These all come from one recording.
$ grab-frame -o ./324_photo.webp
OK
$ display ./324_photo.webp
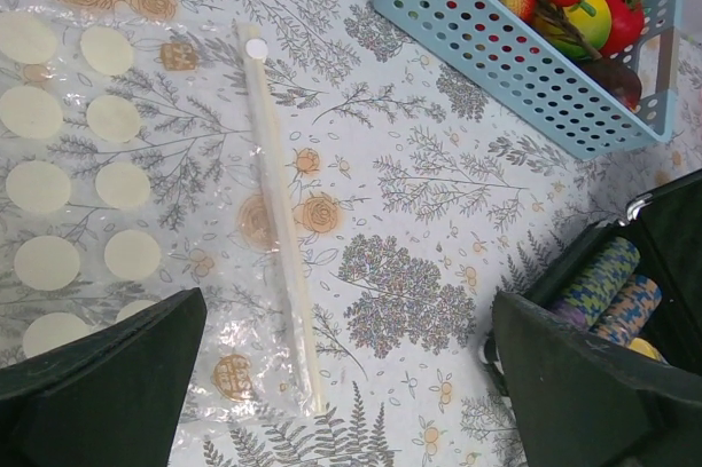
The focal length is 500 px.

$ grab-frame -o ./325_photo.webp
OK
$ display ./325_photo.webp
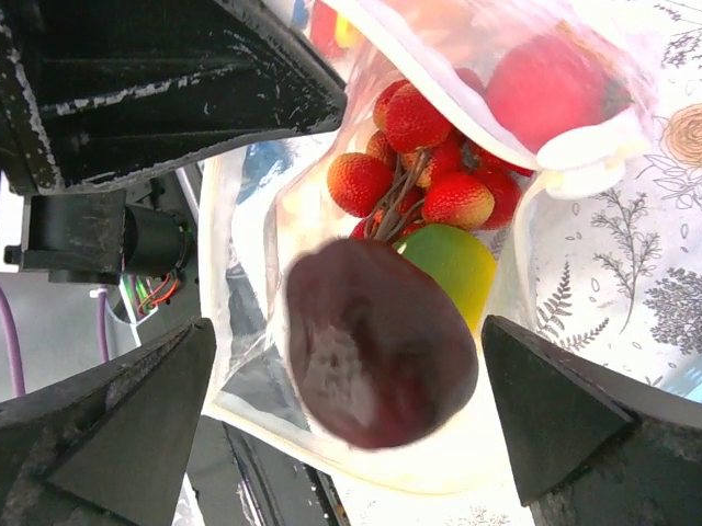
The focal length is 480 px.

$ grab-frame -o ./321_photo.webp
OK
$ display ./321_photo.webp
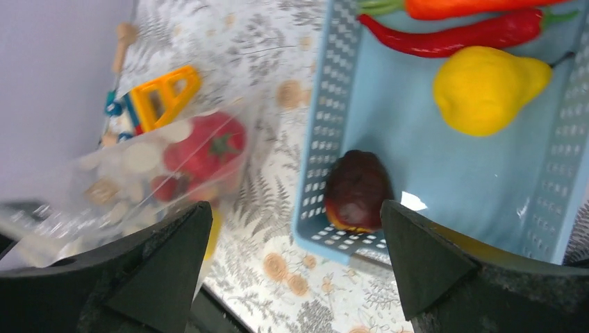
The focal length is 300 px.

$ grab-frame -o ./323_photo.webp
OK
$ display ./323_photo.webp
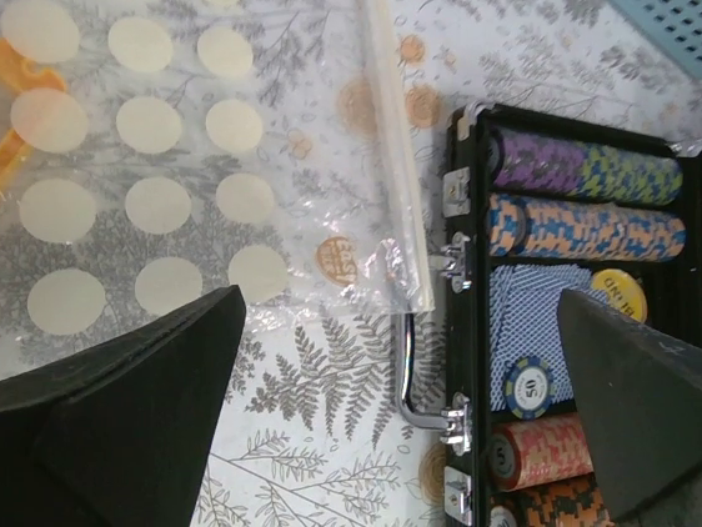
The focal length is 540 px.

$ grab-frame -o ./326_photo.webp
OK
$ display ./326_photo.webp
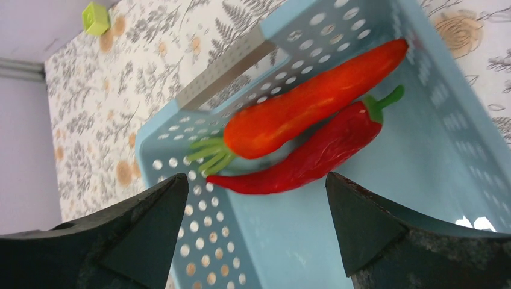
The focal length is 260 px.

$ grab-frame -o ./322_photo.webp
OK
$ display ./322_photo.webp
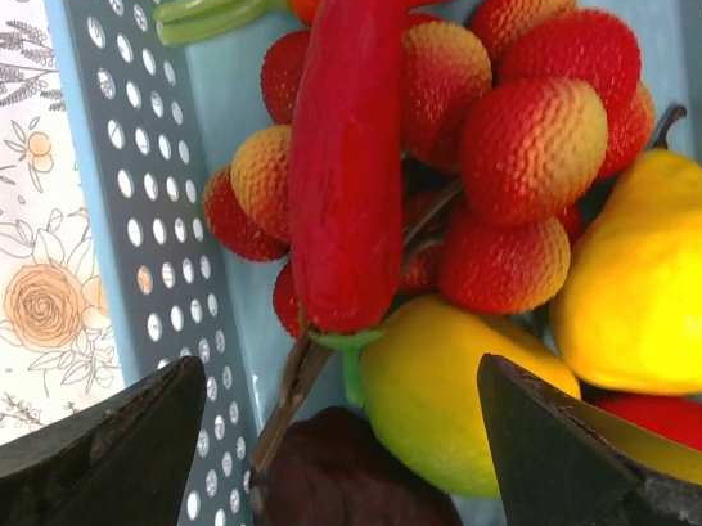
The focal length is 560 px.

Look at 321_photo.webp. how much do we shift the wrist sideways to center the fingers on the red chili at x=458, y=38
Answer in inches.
5.9 right
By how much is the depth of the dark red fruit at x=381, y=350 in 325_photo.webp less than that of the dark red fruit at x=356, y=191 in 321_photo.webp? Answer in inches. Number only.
4.2
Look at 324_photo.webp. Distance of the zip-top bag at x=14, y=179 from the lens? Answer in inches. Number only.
10.3
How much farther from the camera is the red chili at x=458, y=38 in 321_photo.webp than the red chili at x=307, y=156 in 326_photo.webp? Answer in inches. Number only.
3.3
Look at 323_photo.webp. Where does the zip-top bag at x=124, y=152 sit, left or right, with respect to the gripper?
left
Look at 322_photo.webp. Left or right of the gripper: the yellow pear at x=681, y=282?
right
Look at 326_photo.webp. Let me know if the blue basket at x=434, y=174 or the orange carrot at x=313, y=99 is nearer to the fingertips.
orange carrot
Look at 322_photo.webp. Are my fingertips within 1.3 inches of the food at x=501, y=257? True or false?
false
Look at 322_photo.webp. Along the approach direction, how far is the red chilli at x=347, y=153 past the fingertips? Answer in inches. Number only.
1.3
